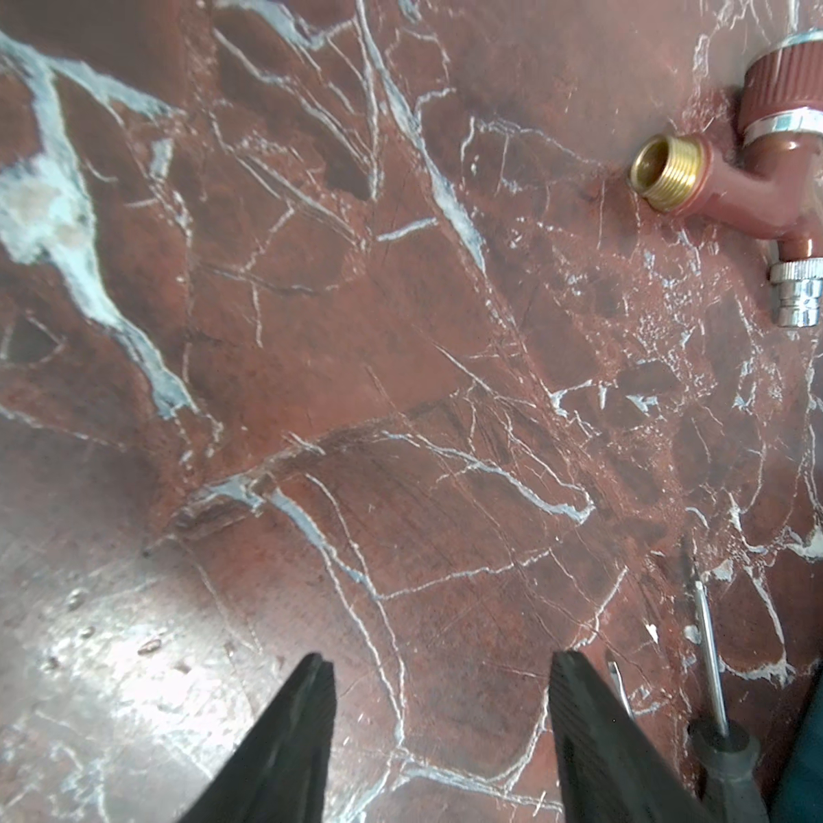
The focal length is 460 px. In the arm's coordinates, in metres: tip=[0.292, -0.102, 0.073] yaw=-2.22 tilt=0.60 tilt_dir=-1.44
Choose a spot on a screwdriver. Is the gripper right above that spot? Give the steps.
Screwdriver: at (723, 744)
Spot straight below the gripper: (358, 565)
Gap right in the picture: about 0.153 m
Gap up in the picture: about -0.092 m
Picture right, in the arm's axes = (cos(yaw), sin(yaw)) = (cos(-2.22), sin(-2.22)) = (-0.605, -0.797)
Picture up, in the arm's axes = (-sin(yaw), cos(yaw)) = (0.797, -0.605)
Move = gap right * picture right + gap up * picture up = 0.153 * (-0.605, -0.797) + (-0.092) * (0.797, -0.605) = (-0.166, -0.066) m
Target = tip + move = (0.292, -0.102) + (-0.166, -0.066) = (0.126, -0.168) m
Length of the move = sqrt((-0.166)^2 + (-0.066)^2) = 0.179 m
Lined up (within 0.02 m)? 0.179 >= 0.02, so no
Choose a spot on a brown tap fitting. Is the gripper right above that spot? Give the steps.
Brown tap fitting: at (686, 181)
Spot straight below the gripper: (358, 565)
Gap right in the picture: about 0.119 m
Gap up in the picture: about 0.124 m
Picture right, in the arm's axes = (cos(yaw), sin(yaw)) = (cos(-2.22), sin(-2.22)) = (-0.605, -0.797)
Picture up, in the arm's axes = (-sin(yaw), cos(yaw)) = (0.797, -0.605)
Move = gap right * picture right + gap up * picture up = 0.119 * (-0.605, -0.797) + 0.124 * (0.797, -0.605) = (0.027, -0.170) m
Target = tip + move = (0.292, -0.102) + (0.027, -0.170) = (0.319, -0.272) m
Length of the move = sqrt(0.027^2 + (-0.170)^2) = 0.172 m
Lined up (within 0.02 m)? 0.172 >= 0.02, so no
